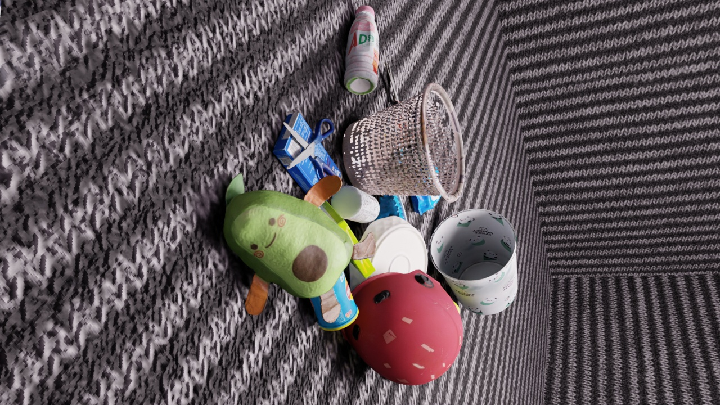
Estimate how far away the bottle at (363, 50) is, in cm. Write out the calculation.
Edge pixels: (366, 5), (360, 95)
Physical span ≈ 18.5 cm
Span in the image = √((366 - 360)² + (95 - 5)²) = 90 px
Focal length ≈ 520 px
Distance = focal length × physical span / span in the image = 520 × 18.5 / 90 = 106.9 cm
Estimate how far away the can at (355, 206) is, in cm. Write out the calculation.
Edge pixels: (334, 194), (377, 217)
Physical span ≈ 8.9 cm
Span in the image = √((377 - 334)² + (217 - 194)²) = 49 px
Distance = focal length × physical span / span in the image = 520 × 8.9 / 49 = 94.4 cm
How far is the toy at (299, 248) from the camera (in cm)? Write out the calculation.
Edge pixels: (224, 236), (373, 237)
Physical span ≈ 20.8 cm
Span in the image = √((373 - 224)² + (237 - 236)²) = 149 px
Distance = focal length × physical span / span in the image = 520 × 20.8 / 149 = 72.6 cm
